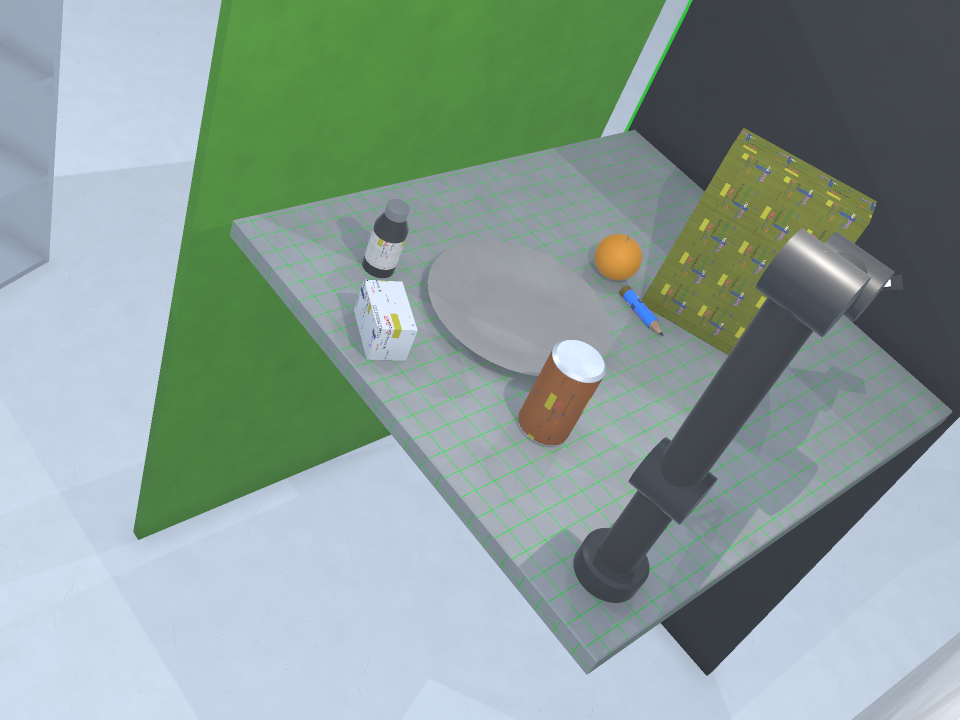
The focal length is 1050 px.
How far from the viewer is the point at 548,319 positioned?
1.41 metres

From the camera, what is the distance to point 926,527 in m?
2.65

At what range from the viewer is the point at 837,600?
2.38 meters

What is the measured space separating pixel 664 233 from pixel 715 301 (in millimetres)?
240

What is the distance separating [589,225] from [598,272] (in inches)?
4.33

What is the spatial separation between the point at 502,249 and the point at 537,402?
32.3 cm

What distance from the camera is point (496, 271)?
1.44 m

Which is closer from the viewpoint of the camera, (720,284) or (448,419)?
(448,419)

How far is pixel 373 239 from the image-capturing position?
1329 mm

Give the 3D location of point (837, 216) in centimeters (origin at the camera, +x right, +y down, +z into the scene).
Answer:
(44.6, -17.9, 130.9)

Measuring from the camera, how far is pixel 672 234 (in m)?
1.66

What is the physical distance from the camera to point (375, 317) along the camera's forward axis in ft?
4.02

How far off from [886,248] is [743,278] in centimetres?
31.0

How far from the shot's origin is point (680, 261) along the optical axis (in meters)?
1.44

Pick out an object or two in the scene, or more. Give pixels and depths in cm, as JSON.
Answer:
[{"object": "box", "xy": [385, 320], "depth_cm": 122.8}, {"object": "plate", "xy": [514, 303], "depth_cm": 140.7}]

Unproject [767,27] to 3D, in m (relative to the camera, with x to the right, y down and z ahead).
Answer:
(0.443, -0.513, 1.616)

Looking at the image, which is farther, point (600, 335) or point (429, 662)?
point (429, 662)

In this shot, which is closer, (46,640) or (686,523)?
(686,523)
